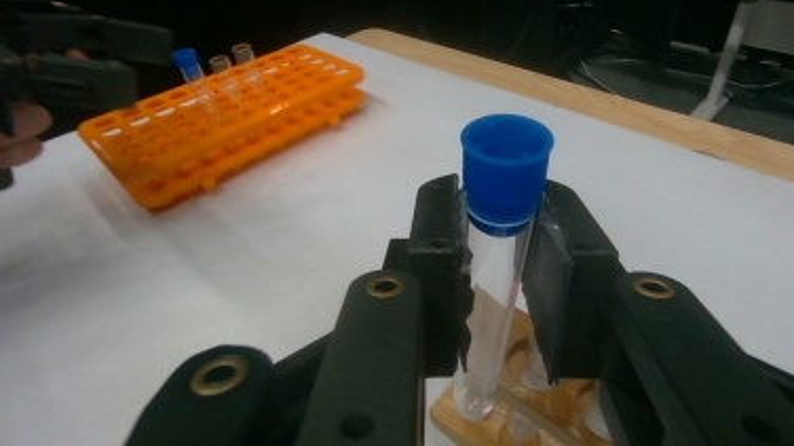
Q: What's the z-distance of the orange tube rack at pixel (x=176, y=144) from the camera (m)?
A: about 0.381 m
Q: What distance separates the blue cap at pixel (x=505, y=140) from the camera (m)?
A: about 0.074 m
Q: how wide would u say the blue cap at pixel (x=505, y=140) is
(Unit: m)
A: about 0.013 m
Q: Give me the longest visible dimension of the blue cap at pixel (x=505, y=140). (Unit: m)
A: about 0.020 m
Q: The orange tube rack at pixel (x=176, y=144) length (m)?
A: about 0.233 m
